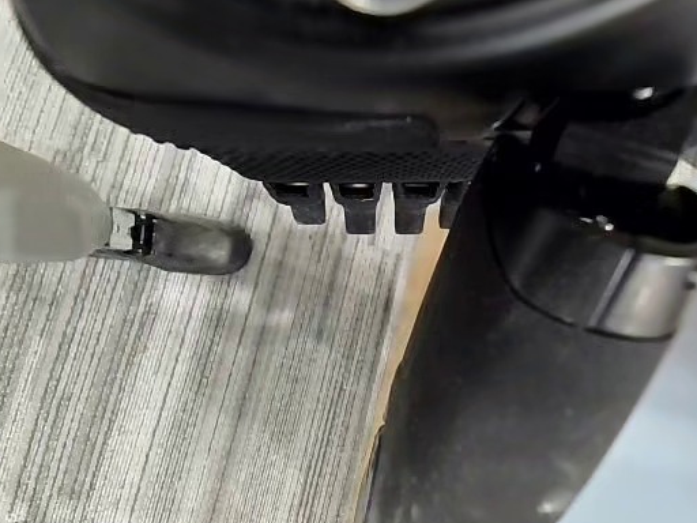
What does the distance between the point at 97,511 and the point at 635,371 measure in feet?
2.025

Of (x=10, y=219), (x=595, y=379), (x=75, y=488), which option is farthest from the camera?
(x=75, y=488)

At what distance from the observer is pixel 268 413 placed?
0.537m

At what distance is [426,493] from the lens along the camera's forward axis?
0.261 ft

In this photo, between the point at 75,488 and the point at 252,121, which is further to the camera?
the point at 75,488

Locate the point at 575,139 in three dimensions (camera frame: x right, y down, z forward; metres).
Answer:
(0.031, -0.016, 0.052)

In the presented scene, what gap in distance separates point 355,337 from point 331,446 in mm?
143

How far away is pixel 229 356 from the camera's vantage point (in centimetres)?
53.3

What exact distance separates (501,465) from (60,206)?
0.340 metres

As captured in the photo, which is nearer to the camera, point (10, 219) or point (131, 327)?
point (10, 219)

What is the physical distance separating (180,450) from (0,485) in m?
0.186

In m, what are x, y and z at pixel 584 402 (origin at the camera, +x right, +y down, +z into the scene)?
(0.037, 0.022, 0.062)

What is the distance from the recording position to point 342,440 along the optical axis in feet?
1.816

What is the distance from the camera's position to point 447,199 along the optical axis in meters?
0.139

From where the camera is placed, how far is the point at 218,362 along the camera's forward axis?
1.742 ft

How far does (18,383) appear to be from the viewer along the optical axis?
0.504 metres

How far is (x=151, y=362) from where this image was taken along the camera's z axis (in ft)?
1.710

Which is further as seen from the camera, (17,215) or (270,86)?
(17,215)

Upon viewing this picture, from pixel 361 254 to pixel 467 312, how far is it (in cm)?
50.3

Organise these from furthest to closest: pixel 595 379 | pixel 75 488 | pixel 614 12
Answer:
pixel 75 488
pixel 595 379
pixel 614 12

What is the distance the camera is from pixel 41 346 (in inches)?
20.03

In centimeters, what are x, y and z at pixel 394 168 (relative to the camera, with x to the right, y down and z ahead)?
(1.0, -2.0, 8.7)
